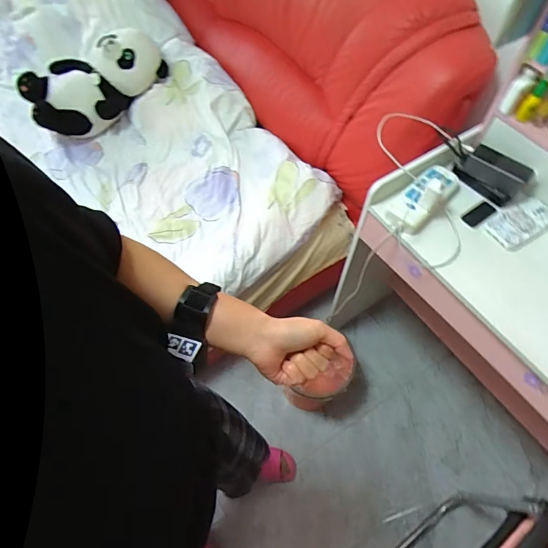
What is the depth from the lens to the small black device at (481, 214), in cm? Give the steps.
Edges: (465, 224), (491, 205)
True size across the line of sight ≈ 7.0 cm
Size in the image = √((491 - 465)² + (224 - 205)²) = 32 px
Focal length ≈ 410 px
Distance = focal length × true size / size in the image = 410 × 7.0 / 32 = 89.7 cm
